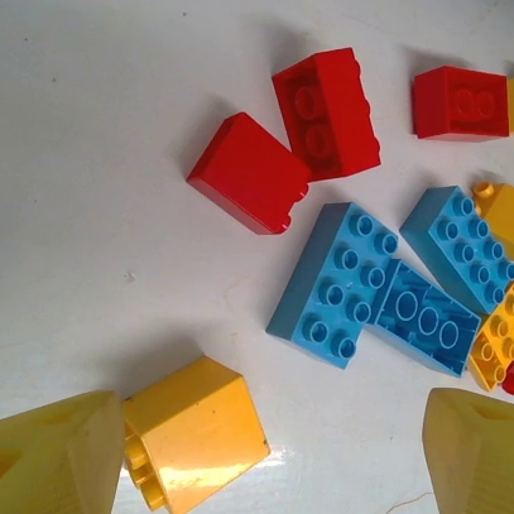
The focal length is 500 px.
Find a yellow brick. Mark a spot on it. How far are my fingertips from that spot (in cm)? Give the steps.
Where the fingertips would meet: at (273, 415), depth ≈ 9.4 cm
Yellow brick: at (195, 435), depth ≈ 15.8 cm
Ahead = object depth - fingertip depth = 15.8 - 9.4 = 6.4 cm
Right of the fingertips ≈ -2.4 cm
Down from the fingertips ≈ 3.1 cm
Total distance = sqrt(ahead^2 + right^2 + down^2) = sqrt(6.4^2 + (-2.4)^2 + 3.1^2) = 7.5 cm
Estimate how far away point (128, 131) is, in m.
0.18
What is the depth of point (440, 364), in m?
0.23
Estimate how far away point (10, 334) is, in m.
0.16
